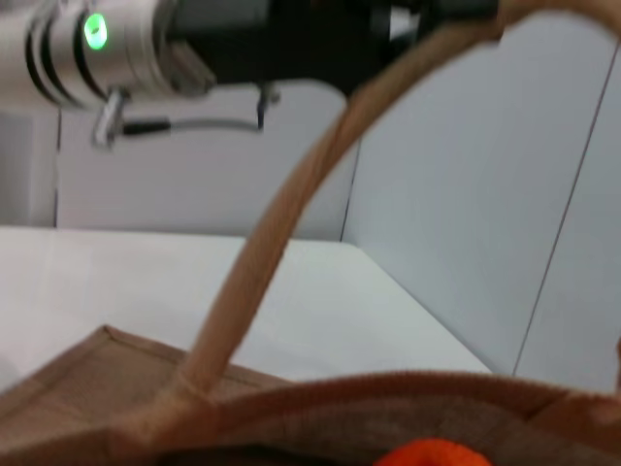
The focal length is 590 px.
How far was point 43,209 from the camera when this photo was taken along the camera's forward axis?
2.376ft

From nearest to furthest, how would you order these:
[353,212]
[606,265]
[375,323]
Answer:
1. [606,265]
2. [375,323]
3. [353,212]

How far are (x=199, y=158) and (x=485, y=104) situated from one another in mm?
392

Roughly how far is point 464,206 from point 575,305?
193 mm

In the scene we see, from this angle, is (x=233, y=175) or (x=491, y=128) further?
(x=233, y=175)

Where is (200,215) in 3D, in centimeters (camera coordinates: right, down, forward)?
(-16.7, -2.8, 84.2)

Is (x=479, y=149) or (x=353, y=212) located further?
(x=353, y=212)

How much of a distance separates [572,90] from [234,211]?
0.501 m

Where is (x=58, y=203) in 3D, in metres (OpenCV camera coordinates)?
(-0.326, -0.039, 0.747)

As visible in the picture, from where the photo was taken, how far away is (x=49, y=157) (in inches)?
27.85

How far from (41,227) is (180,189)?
0.603ft

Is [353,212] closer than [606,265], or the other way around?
[606,265]

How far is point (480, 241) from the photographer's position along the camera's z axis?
24.63 inches

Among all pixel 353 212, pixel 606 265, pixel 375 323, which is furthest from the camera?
pixel 353 212

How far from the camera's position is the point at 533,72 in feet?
1.823

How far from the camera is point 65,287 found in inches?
22.91

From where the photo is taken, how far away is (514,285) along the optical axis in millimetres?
569

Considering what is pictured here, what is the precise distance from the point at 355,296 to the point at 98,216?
353 millimetres

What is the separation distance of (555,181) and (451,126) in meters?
0.190

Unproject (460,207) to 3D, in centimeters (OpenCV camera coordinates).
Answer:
(16.2, -3.1, 66.5)

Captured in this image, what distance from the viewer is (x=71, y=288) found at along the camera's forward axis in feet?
1.910

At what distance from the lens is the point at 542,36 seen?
0.546 meters

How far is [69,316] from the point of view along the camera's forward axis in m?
0.533
